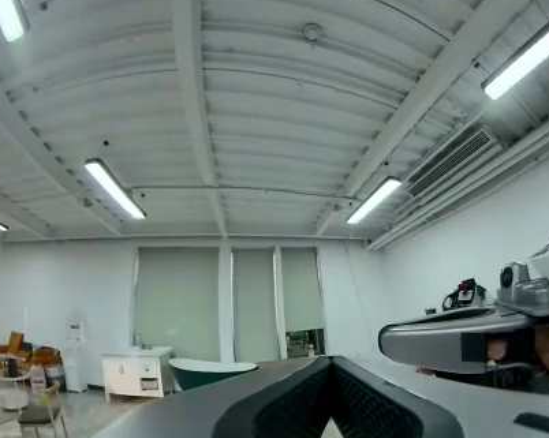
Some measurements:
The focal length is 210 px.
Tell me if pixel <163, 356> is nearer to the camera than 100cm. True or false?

False.

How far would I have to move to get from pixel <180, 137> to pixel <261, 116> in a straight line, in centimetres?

85.1cm.

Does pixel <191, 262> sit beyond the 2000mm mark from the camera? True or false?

True.

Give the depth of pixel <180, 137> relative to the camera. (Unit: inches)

82.9in.

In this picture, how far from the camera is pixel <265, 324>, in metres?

3.518m.

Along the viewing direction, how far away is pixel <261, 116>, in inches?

75.5in.

